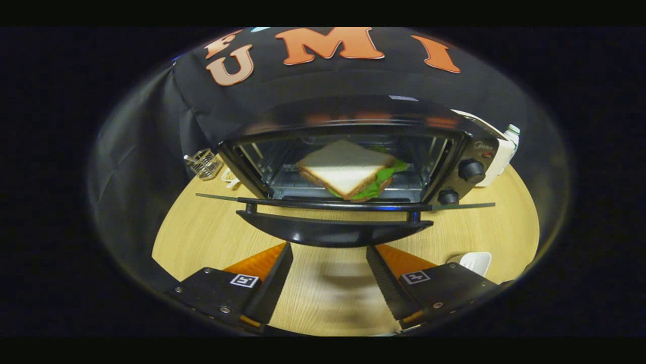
Q1. I want to know how far the wooden table at (x=202, y=237) is from pixel (x=255, y=246). Give it in inches.
A1. A string stretched from the wooden table at (x=202, y=237) to pixel (x=255, y=246) would measure 7.3 in.

Q2. Need depth of pixel (x=329, y=277) from the camera. Give it in inches.
A2. The z-distance from the camera to pixel (x=329, y=277) is 7.5 in.

